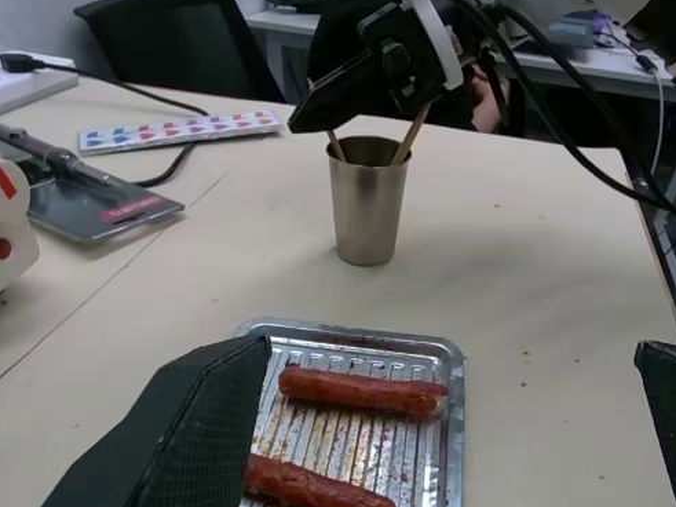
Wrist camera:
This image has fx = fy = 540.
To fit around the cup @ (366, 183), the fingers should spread 5.4 centimetres.
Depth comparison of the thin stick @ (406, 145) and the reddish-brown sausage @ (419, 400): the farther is the thin stick.
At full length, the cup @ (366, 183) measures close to 10.8 centimetres.
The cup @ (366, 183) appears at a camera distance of 40.4 centimetres.
